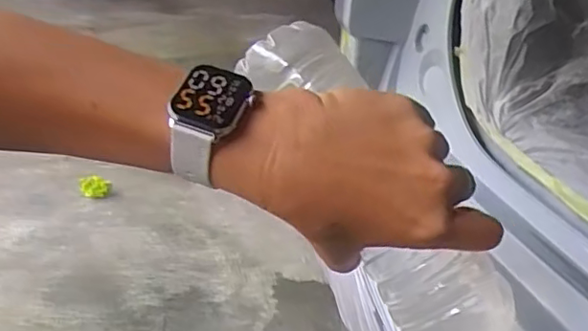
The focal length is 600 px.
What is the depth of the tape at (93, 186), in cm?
172.9
